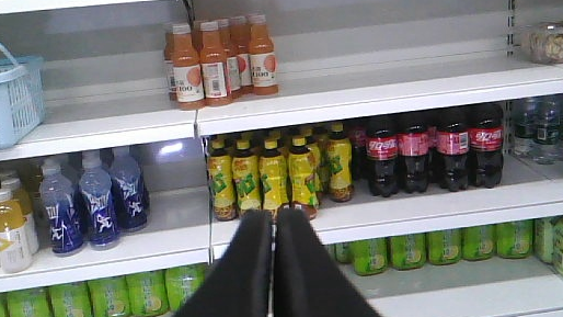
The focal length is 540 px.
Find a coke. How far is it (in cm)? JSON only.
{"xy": [485, 158], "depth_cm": 136.4}
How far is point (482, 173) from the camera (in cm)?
137.8
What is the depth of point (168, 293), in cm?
141.7
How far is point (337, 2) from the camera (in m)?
1.47
